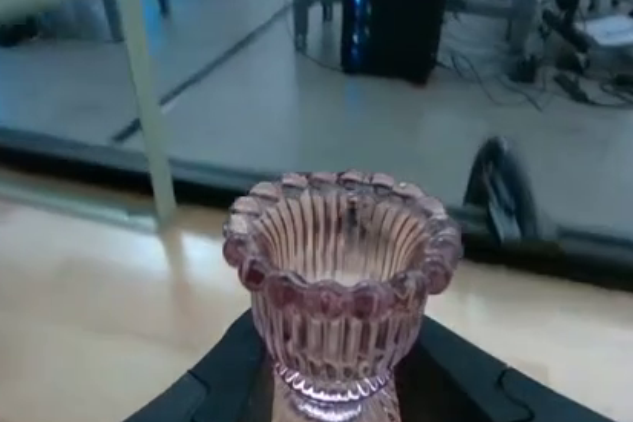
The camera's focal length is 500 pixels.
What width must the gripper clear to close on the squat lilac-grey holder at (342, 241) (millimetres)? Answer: 39
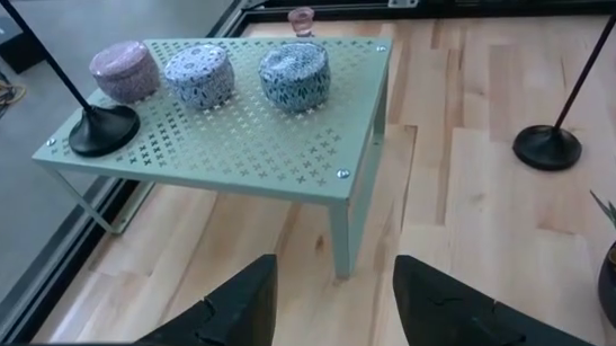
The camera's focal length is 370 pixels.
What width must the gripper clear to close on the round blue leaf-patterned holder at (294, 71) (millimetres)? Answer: 59
